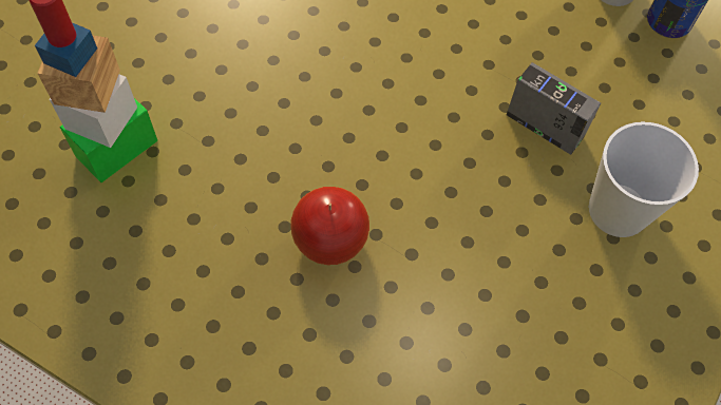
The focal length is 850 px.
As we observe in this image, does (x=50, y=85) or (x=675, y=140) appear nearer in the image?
(x=50, y=85)

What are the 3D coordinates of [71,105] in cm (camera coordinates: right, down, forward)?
(-26.7, -8.9, 78.5)

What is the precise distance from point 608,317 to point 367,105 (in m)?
0.34

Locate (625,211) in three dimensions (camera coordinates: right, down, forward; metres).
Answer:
(0.251, 0.009, 0.804)

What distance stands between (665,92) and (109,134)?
1.969 feet

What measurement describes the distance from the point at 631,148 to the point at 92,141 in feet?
1.74

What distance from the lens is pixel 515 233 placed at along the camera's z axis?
0.86m

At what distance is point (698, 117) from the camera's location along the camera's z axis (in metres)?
0.94

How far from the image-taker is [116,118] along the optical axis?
0.82 metres

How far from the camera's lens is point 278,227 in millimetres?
860

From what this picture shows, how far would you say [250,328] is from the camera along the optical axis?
810 millimetres

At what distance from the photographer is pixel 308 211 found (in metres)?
0.80

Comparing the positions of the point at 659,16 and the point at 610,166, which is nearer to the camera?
the point at 610,166

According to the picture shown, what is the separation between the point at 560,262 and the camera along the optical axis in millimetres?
852

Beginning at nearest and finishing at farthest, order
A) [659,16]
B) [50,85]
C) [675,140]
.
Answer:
1. [50,85]
2. [675,140]
3. [659,16]

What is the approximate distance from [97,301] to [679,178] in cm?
57.4

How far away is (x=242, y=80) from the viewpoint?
941 millimetres
